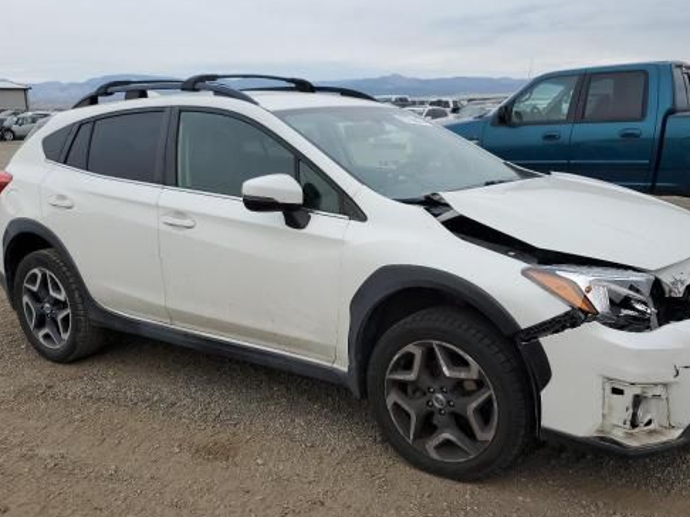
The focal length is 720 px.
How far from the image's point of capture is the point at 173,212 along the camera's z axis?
3.79 metres

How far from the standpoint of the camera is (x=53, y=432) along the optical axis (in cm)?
374

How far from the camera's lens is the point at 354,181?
3.31 meters

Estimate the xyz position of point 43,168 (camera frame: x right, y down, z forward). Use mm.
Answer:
(-1893, -564, 4635)

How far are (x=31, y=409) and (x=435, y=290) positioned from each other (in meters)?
2.43

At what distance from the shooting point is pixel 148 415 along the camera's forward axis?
3913 mm

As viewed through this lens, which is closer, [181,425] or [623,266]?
[623,266]

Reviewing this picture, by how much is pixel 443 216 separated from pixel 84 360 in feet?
9.07

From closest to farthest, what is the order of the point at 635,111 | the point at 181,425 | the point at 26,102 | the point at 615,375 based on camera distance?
the point at 615,375 < the point at 181,425 < the point at 635,111 < the point at 26,102

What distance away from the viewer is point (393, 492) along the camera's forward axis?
10.0ft

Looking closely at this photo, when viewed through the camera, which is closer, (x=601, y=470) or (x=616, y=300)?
(x=616, y=300)

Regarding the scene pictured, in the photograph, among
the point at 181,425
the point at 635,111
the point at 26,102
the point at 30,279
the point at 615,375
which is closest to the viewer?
the point at 615,375

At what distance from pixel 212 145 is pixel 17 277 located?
1.81 m

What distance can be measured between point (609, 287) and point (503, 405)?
617 millimetres

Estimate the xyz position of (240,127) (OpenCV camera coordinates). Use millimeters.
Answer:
(-526, -663, 3695)

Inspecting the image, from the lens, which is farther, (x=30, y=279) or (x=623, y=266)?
(x=30, y=279)

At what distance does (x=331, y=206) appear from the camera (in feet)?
10.8

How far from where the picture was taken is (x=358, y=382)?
3.27 m

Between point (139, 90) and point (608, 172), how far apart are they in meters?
5.97

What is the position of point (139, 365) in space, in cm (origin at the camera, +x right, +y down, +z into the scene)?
(-130, 68, 461)

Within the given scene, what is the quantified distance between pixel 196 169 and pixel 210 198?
0.24 metres

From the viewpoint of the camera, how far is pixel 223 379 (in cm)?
433

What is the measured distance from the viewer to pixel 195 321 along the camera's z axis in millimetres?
3866
